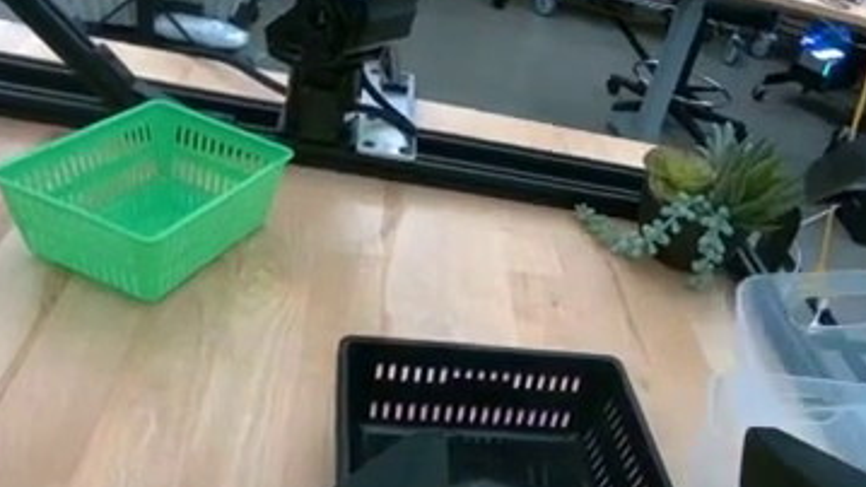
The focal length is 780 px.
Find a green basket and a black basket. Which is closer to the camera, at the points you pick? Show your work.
Green basket: pixel (136, 198), depth: about 54.1 cm
Black basket: pixel (558, 478), depth: about 42.9 cm
Depths: 42.9 < 54.1
Closer: black basket
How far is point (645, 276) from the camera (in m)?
0.63
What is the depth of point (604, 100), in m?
3.43
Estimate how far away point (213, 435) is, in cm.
39.9
